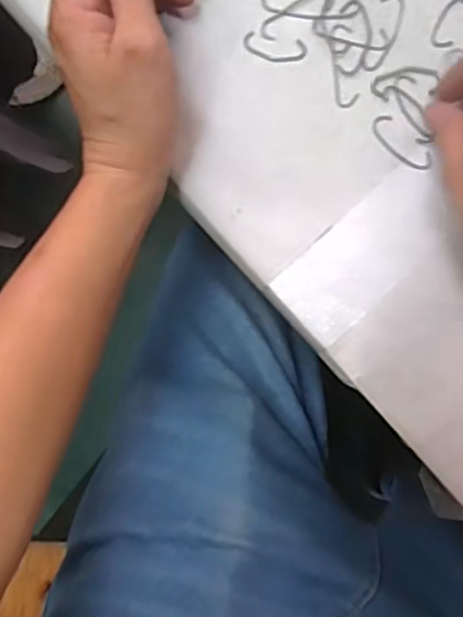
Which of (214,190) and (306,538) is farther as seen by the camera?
(306,538)

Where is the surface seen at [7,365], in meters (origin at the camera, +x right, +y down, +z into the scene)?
(-0.099, 0.026, 0.292)

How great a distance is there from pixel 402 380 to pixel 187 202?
0.149 meters

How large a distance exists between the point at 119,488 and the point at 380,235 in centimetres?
23.4

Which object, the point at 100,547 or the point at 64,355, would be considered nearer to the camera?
the point at 64,355

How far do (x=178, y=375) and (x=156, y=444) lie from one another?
50mm

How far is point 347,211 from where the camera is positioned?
0.343 m

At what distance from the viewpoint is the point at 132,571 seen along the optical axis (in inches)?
15.85

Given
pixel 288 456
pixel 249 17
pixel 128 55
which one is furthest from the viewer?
pixel 288 456

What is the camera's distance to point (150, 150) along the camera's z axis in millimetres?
305

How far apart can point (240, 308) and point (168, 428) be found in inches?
4.21

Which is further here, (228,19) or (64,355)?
(228,19)

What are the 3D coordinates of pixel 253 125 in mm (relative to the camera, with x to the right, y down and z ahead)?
(12, -97, 348)

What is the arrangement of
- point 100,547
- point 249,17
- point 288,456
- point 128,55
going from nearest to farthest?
1. point 128,55
2. point 249,17
3. point 100,547
4. point 288,456

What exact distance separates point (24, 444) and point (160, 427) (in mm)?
151

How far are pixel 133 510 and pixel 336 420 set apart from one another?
0.186 m

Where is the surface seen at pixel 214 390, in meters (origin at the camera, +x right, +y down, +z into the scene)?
(-0.012, 0.057, 0.450)

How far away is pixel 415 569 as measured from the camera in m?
0.473

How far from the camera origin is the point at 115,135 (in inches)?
11.87

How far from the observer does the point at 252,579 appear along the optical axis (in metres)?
0.403

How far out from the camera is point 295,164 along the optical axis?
34.6 centimetres

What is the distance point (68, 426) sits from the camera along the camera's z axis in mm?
314

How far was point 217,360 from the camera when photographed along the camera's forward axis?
46.2 cm
